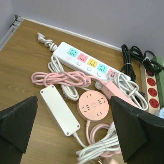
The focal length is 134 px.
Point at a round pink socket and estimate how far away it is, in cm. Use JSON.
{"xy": [92, 106], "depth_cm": 41.8}
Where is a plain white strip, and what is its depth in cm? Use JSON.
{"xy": [59, 110], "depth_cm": 38.7}
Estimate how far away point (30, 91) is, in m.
0.429
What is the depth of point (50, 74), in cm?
40.4
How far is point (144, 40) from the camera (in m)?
0.553
